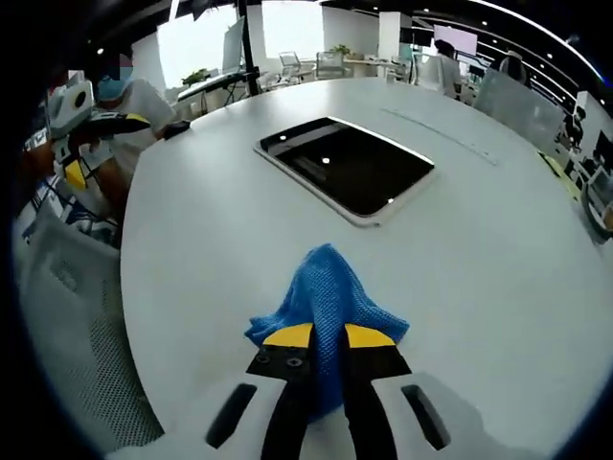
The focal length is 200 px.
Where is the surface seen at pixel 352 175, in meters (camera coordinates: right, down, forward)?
(0.040, -0.067, 0.222)

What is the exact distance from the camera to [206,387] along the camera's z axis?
0.327ft

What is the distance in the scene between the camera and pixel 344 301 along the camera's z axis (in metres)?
0.120

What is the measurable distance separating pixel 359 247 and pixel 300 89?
68.5 cm

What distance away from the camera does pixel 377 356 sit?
0.240 ft

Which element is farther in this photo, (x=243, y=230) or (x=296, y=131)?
(x=296, y=131)

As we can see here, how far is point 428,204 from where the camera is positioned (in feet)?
0.644

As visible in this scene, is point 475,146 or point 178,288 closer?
point 178,288

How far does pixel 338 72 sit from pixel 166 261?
3.864 m

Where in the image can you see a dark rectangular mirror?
(347, 169)

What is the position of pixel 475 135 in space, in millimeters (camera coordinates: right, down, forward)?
(387, -244, 340)

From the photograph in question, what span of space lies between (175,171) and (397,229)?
37.0 cm

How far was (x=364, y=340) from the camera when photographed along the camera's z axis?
0.287 feet

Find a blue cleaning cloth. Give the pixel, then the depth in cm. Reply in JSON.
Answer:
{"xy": [330, 297], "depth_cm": 11.9}

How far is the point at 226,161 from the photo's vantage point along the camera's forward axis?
11.04 inches

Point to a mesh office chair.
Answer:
(77, 335)

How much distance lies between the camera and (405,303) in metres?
0.135

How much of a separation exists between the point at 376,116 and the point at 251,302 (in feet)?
1.363

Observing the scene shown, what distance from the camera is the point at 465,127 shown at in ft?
1.203

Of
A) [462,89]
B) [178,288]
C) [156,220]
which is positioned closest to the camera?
[178,288]
